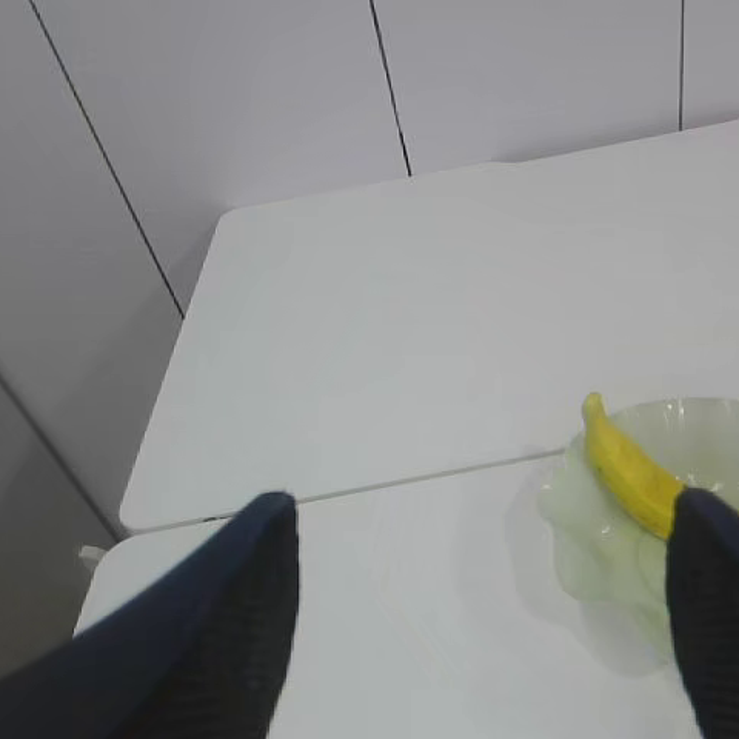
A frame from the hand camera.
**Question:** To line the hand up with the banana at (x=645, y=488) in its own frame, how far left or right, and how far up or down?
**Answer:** 0.123 m to the right / 0.219 m down

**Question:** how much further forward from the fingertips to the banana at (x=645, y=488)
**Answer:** 0.370 m

